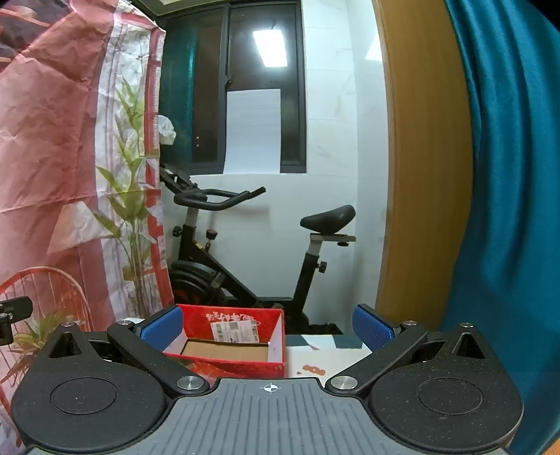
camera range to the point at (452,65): 565 mm
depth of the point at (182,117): 1503 mm
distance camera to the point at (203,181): 1403 mm
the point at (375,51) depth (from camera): 739 mm
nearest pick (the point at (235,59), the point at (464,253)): the point at (464,253)
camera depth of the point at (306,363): 635 mm
